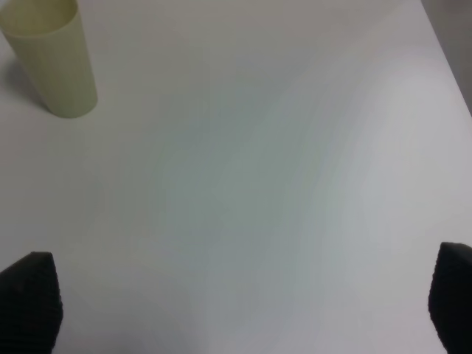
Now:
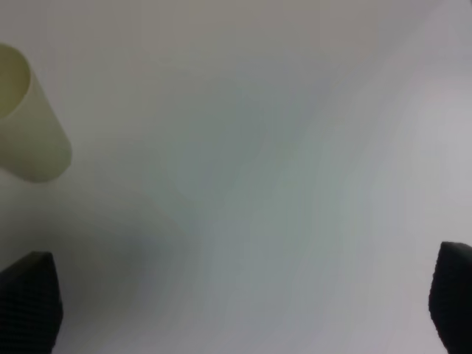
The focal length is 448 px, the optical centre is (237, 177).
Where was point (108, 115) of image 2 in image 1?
[127, 75]
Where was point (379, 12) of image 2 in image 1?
[340, 18]
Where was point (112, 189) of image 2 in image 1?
[129, 122]
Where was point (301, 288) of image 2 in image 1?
[283, 189]
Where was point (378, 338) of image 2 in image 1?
[347, 222]
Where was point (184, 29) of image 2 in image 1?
[188, 24]
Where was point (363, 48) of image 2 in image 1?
[328, 39]
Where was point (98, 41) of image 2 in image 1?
[119, 29]
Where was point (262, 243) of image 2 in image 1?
[252, 160]
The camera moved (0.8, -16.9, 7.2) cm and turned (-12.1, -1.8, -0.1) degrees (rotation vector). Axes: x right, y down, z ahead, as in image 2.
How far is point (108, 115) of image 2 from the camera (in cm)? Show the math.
Same point in image 1: (127, 75)
Lens distortion: small
With the camera's turn undone = (127, 75) rotated by (12.1, 1.8, 0.1) degrees = (135, -30)
Shift in y = -30 - 115 = -145 px
Pixels from centre = -30 - 177 = -207 px
Depth = (focal length * move down - pixels from centre * move ahead) / shift = (448 * (-16.9) - (-207) * 7.2) / (-145) = (-7571.2 - (-1490.4)) / (-145) = -6080.8 / (-145) = 41.9 cm
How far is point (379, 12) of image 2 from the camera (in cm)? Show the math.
Same point in image 1: (340, 18)
Lens distortion: small
With the camera's turn undone = (340, 18) rotated by (12.1, 1.8, 0.1) degrees = (367, -101)
Shift in y = -101 - 12 = -113 px
Pixels from centre = -101 - 177 = -278 px
Depth = (focal length * move down - pixels from centre * move ahead) / shift = (448 * (-16.9) - (-278) * 7.2) / (-113) = (-7571.2 - (-2001.6)) / (-113) = -5569.6 / (-113) = 49.3 cm
